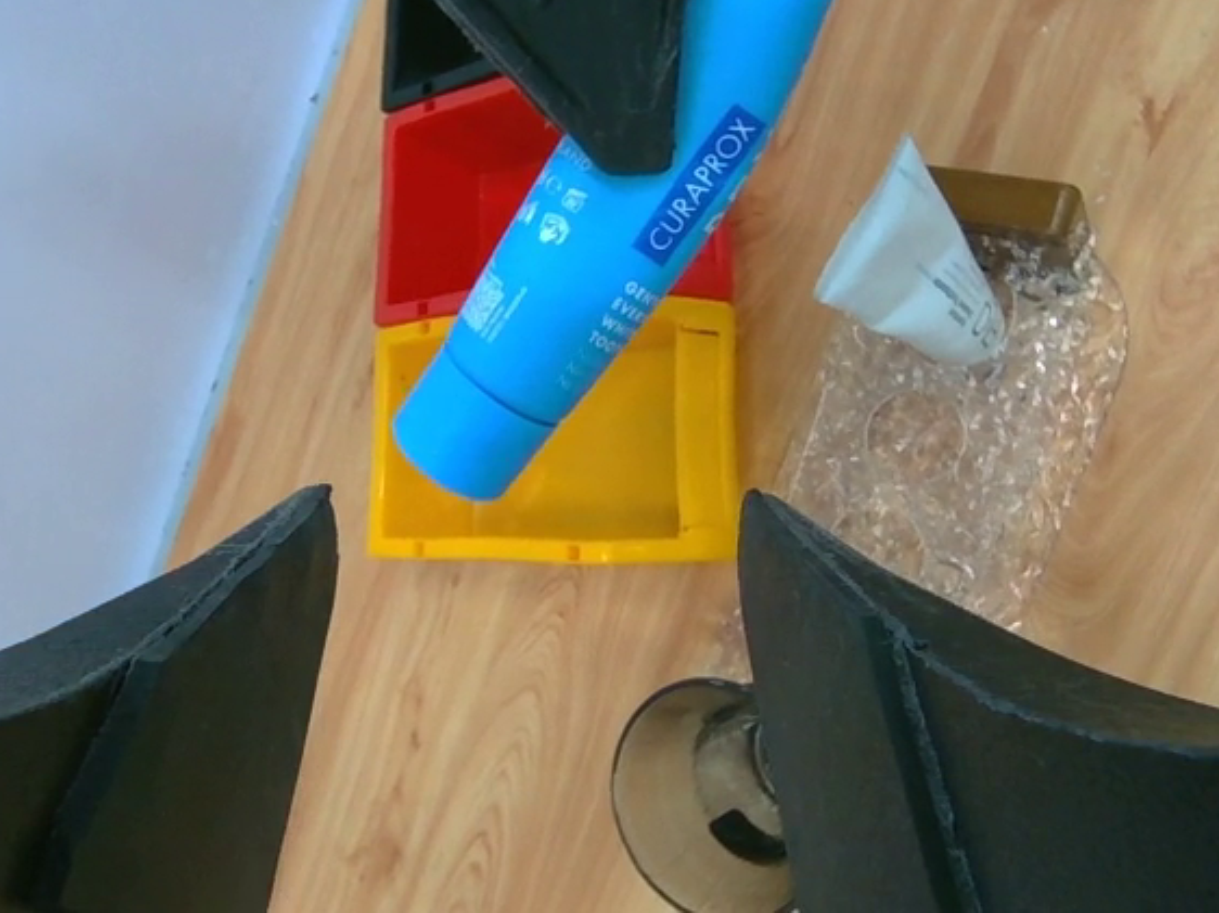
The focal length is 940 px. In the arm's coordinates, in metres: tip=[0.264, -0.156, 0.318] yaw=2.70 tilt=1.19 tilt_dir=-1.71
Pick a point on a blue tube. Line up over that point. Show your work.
Blue tube: at (606, 235)
Going straight down, the gripper lands at: (965, 560)
Offset right in the image ≈ 0.004 m
Offset up in the image ≈ 0.050 m
Image right, in the arm's axes = (cos(yaw), sin(yaw)) = (cos(2.70), sin(2.70)) = (-0.904, 0.427)
Image up, in the arm's axes = (-sin(yaw), cos(yaw)) = (-0.427, -0.904)
Move = offset right × image right + offset up × image up = 0.004 × (-0.904, 0.427) + 0.050 × (-0.427, -0.904) = (-0.025, -0.043) m
Target = tip + move = (0.264, -0.156) + (-0.025, -0.043) = (0.239, -0.199) m
Length of the move = √((-0.025)² + (-0.043)²) = 0.050 m
Already lined up (within 0.02 m)? 0.050 ≥ 0.02, so no
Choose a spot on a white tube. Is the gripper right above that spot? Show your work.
White tube: at (901, 278)
Going straight down, the gripper lands at: (965, 560)
Offset right in the image ≈ 0.018 m (measured in the arm's xy plane; from this camera angle, the point appears left of the landing spot)
Offset up in the image ≈ 0.081 m
Image right, in the arm's axes = (cos(yaw), sin(yaw)) = (cos(2.70), sin(2.70)) = (-0.904, 0.427)
Image up, in the arm's axes = (-sin(yaw), cos(yaw)) = (-0.427, -0.904)
Move = offset right × image right + offset up × image up = 0.018 × (-0.904, 0.427) + 0.081 × (-0.427, -0.904) = (-0.051, -0.066) m
Target = tip + move = (0.264, -0.156) + (-0.051, -0.066) = (0.213, -0.222) m
Length of the move = √((-0.051)² + (-0.066)²) = 0.083 m
Lined up (within 0.02 m)? 0.083 ≥ 0.02, so no
